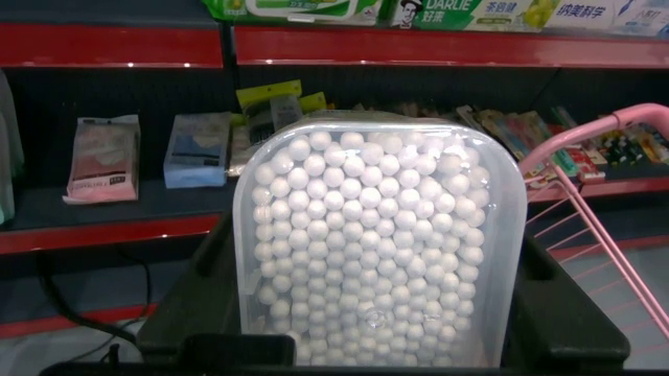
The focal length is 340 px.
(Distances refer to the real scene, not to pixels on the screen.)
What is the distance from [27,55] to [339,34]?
0.326 m

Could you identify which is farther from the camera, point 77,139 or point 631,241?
point 631,241

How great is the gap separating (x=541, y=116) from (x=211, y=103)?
922 millimetres

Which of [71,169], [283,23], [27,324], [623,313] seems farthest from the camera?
[623,313]

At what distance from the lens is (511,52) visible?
471 millimetres

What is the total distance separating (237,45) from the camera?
38.8 centimetres

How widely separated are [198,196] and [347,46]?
472mm

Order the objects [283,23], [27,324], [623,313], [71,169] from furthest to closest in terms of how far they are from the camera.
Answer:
[623,313] > [27,324] > [71,169] > [283,23]

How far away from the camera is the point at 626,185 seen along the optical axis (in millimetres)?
947

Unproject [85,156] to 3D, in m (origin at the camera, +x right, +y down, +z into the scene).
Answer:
(-0.502, -0.074, 0.706)

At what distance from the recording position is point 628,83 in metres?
1.004

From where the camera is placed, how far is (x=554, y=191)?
0.873 metres

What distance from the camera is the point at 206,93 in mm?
807

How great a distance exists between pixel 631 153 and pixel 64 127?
1.456 m

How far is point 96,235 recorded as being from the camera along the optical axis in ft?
2.275

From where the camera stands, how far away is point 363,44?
41.5cm

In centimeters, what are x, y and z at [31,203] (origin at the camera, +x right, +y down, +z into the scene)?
(-58.5, 2.1, 67.9)

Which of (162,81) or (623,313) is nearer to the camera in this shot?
(162,81)

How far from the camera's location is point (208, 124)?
78.4cm

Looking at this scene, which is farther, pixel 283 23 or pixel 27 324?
pixel 27 324

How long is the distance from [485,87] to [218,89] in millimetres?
686

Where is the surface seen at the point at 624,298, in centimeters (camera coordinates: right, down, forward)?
(111.4, 40.2, 131.3)

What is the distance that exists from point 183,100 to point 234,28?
49.7 centimetres
